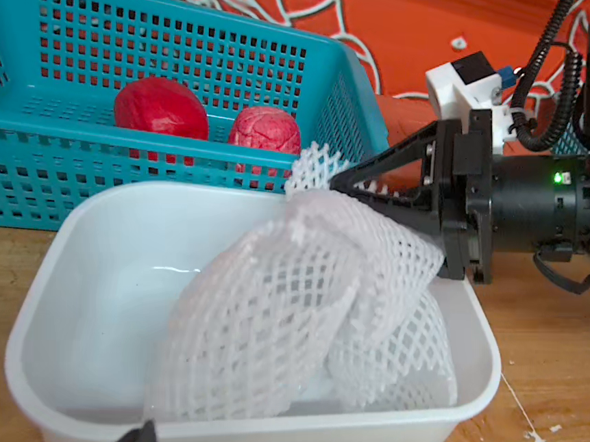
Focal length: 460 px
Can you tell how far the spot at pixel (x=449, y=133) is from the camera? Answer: 236 mm.
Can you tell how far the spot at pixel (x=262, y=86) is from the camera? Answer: 508 mm.
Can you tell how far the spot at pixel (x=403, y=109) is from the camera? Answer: 524 mm.
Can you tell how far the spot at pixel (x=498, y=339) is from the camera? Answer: 355 mm.
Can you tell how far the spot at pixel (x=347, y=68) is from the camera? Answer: 456 mm.
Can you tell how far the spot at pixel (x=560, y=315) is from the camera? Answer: 385 mm.
